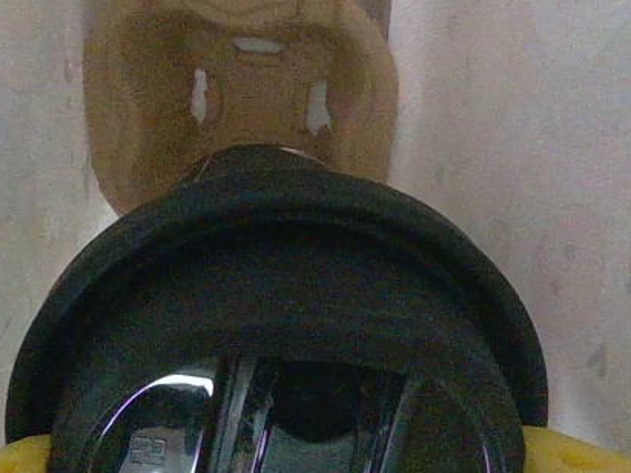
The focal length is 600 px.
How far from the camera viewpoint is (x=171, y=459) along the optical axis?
0.252 feet

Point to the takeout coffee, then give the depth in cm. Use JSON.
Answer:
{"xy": [278, 378], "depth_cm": 7.6}

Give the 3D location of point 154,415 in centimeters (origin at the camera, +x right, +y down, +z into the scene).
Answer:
(-2.1, 2.3, 7.5)

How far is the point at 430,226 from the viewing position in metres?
0.088

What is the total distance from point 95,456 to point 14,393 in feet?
0.071

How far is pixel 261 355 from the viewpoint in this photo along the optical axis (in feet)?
0.236

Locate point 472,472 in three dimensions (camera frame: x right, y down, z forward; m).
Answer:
(0.021, 0.032, 0.083)

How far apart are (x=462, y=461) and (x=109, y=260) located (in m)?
0.056

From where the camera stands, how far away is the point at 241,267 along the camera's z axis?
8.0 cm

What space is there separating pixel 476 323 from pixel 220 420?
4.3cm

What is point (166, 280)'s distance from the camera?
0.082 metres

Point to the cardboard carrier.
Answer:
(247, 71)

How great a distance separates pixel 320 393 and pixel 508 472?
29 millimetres

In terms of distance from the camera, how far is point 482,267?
9.1 cm

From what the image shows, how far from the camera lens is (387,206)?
0.284ft

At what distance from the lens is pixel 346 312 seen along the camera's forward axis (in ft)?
0.242
